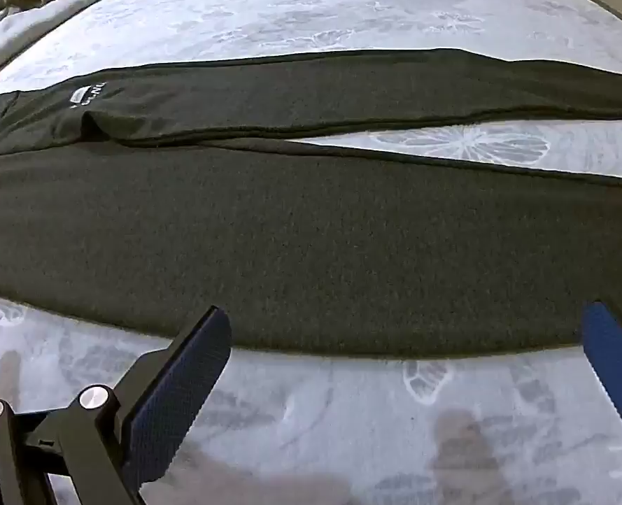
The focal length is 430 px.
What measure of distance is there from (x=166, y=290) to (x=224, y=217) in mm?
63

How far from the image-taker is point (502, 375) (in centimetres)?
17.7

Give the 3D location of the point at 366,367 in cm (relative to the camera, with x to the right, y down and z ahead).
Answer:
(2.3, 5.3, 19.2)

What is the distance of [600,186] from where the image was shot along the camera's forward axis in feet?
0.82

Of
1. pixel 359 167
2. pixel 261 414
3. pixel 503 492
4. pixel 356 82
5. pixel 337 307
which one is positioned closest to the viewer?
pixel 503 492

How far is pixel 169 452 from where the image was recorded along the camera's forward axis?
8.7cm

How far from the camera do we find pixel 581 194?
0.812ft

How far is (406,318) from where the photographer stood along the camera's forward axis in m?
0.20

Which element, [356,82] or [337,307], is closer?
[337,307]

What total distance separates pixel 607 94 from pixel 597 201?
189 millimetres

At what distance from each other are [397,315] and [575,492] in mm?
119

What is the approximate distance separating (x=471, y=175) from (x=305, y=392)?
0.603 feet

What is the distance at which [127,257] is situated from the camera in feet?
0.83

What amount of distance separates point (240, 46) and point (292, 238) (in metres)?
0.37

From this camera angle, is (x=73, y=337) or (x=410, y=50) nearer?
(x=73, y=337)

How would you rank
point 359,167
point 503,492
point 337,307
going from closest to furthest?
point 503,492 < point 337,307 < point 359,167

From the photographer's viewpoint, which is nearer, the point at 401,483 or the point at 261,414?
the point at 401,483

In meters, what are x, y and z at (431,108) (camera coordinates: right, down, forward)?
(0.100, -0.121, 0.337)

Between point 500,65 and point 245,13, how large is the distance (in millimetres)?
439

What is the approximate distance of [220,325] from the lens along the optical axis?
11.8 centimetres

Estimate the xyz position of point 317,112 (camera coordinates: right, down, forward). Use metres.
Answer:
(0.004, -0.118, 0.352)

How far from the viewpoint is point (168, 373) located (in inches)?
3.56

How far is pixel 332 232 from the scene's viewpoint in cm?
25.2
